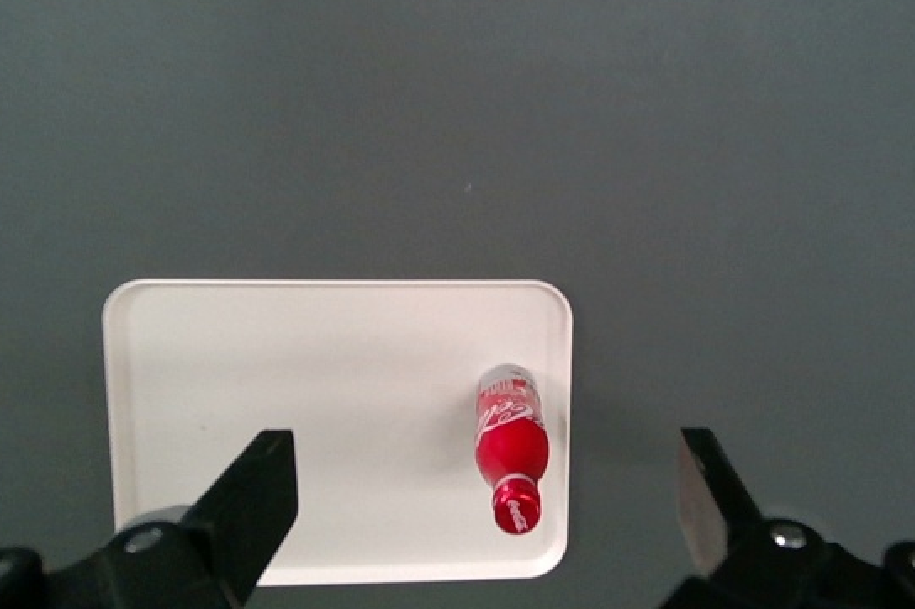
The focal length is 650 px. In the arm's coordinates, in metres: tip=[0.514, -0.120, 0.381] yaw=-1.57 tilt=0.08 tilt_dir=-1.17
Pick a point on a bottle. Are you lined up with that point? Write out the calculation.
Bottle: at (512, 444)
Going straight down, the gripper lands at: (478, 238)
Error right in the picture ≈ 0.019 m
Error up in the picture ≈ -0.126 m
Picture right, in the arm's axes = (cos(yaw), sin(yaw)) = (cos(-1.57), sin(-1.57)) = (0.001, -1.000)
Picture up, in the arm's axes = (-sin(yaw), cos(yaw)) = (1.000, 0.001)
Move = error right × picture right + error up × picture up = 0.019 × (0.001, -1.000) + (-0.126) × (1.000, 0.001) = (-0.126, -0.019) m
Goal = tip + move = (0.514, -0.120) + (-0.126, -0.019) = (0.388, -0.139) m
Length of the move = √((-0.126)² + (-0.019)²) = 0.127 m
Lined up (within 0.02 m)? 0.127 ≥ 0.02, so no
